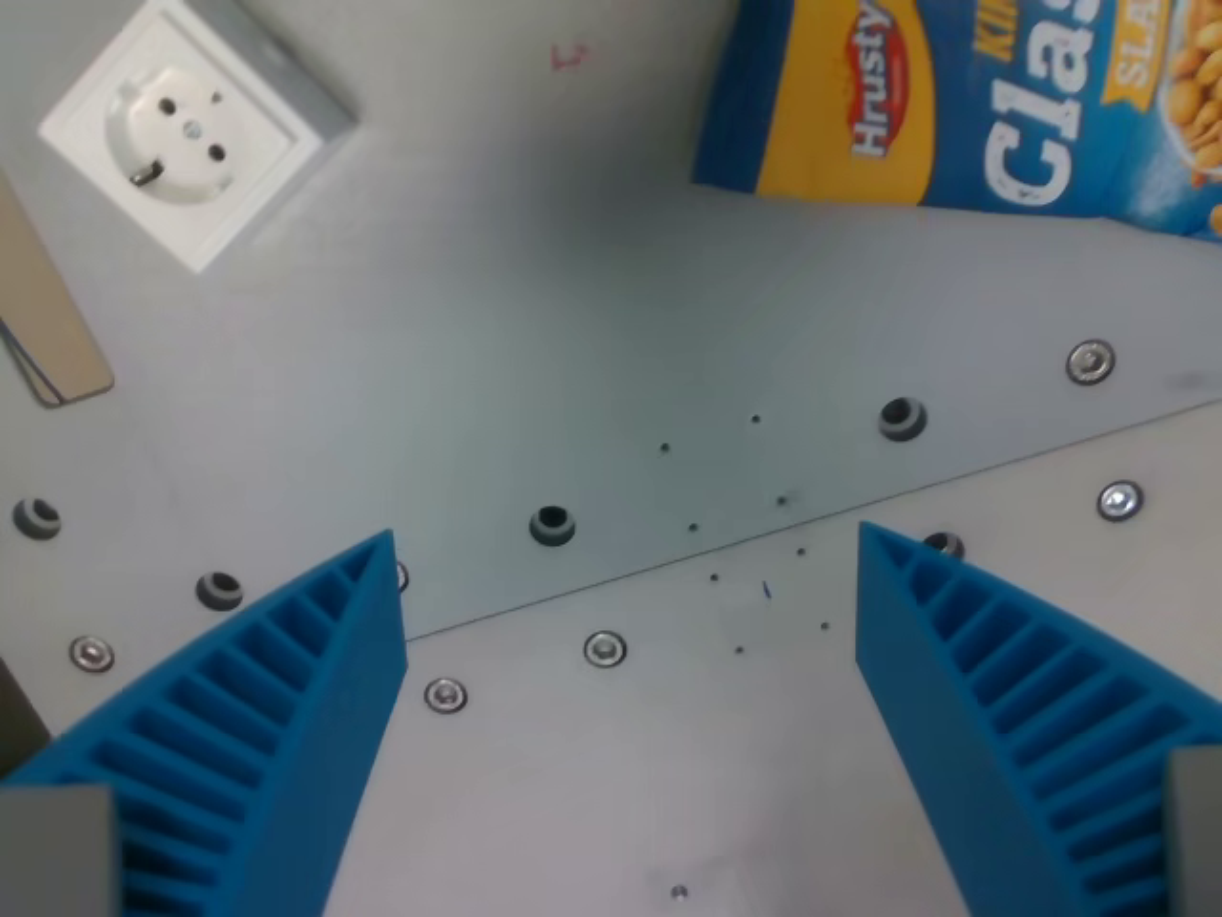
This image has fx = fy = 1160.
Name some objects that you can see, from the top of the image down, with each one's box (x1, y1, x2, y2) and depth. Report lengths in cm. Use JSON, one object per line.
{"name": "white power socket", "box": [40, 0, 351, 271], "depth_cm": 35.9}
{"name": "blue yellow snack bag", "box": [695, 0, 1222, 239], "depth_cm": 36.5}
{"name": "brown cardboard piece", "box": [0, 174, 115, 407], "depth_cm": 42.3}

